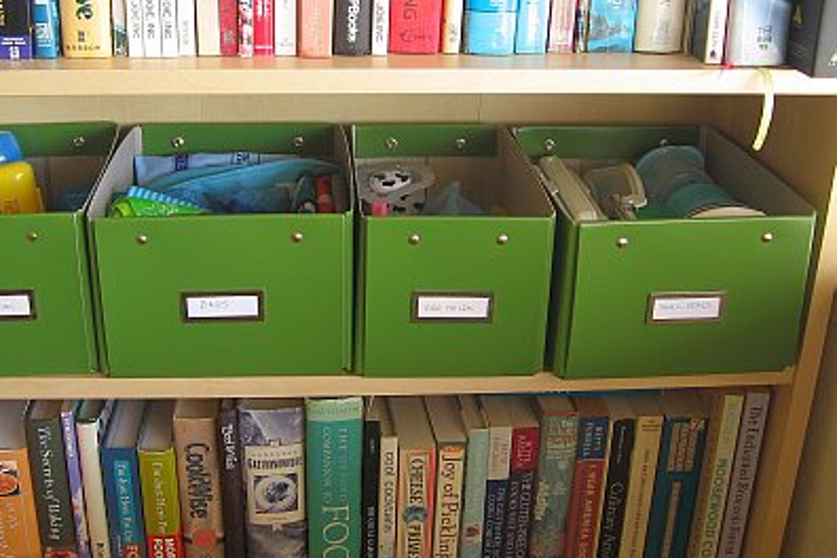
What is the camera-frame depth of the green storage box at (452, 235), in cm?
110.7
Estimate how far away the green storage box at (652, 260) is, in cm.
111.0
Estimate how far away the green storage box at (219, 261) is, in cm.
110.4
